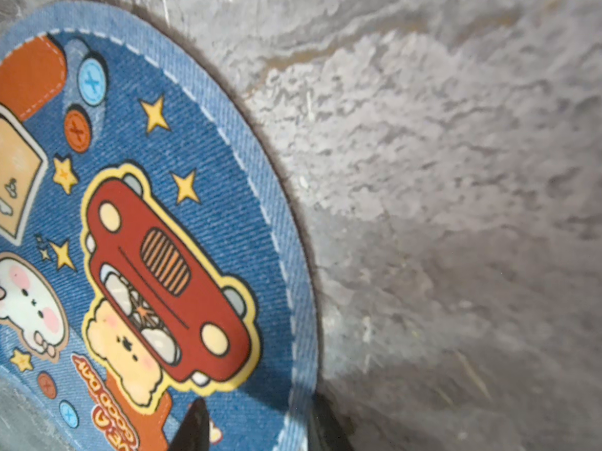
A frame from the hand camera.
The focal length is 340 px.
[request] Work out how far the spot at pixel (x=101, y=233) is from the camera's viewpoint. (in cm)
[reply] 11.3 cm
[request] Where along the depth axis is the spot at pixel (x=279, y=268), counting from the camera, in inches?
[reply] 3.5 in
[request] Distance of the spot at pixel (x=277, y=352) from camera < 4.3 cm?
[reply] No
